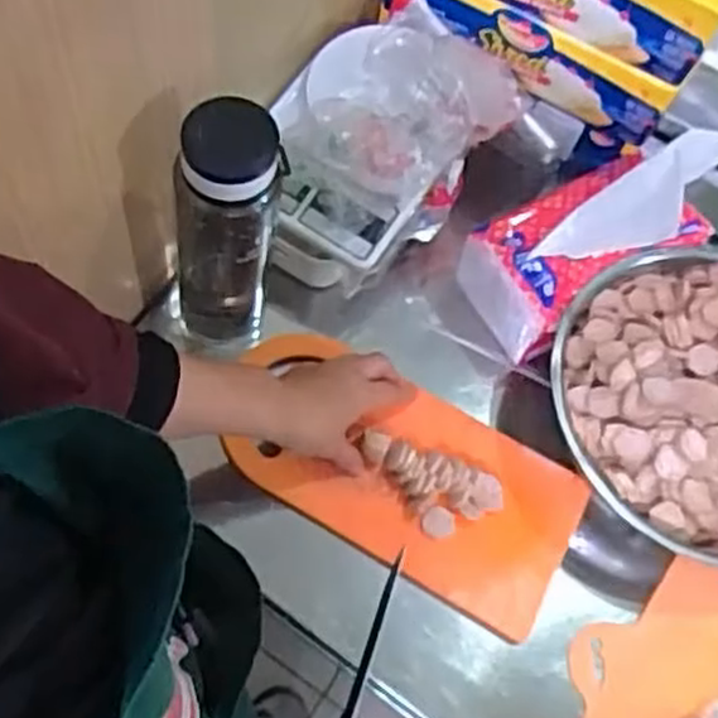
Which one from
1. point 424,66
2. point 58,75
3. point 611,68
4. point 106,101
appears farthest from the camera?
point 611,68

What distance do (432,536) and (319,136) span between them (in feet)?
1.088

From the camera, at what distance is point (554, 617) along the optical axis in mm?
705

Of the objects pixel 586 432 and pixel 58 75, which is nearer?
pixel 58 75

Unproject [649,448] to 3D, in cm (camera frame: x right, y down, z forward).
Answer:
(21.6, 6.6, 68.9)

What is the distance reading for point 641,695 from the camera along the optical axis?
2.287 ft

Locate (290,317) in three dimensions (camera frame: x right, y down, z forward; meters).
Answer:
(-0.064, -0.039, 0.809)

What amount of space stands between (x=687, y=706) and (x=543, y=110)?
0.506 meters

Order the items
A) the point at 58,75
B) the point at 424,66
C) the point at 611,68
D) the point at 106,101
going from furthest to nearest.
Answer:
the point at 611,68 > the point at 424,66 > the point at 106,101 > the point at 58,75

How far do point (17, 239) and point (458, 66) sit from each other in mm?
378

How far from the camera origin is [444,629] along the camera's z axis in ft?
2.266

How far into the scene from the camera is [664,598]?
71.7cm

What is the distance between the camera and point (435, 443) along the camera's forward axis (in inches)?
29.10

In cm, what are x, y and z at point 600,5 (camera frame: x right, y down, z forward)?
(18.9, -27.9, 70.0)

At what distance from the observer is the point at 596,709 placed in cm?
68.6

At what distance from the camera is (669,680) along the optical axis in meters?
0.702

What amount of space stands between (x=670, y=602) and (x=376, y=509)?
235mm

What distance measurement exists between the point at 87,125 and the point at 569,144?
1.561ft

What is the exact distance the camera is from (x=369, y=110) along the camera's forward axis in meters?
0.692

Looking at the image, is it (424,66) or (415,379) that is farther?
(415,379)

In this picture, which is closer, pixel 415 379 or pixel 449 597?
pixel 449 597

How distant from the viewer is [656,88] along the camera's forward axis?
0.748 m

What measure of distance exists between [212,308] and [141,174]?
14.1 cm
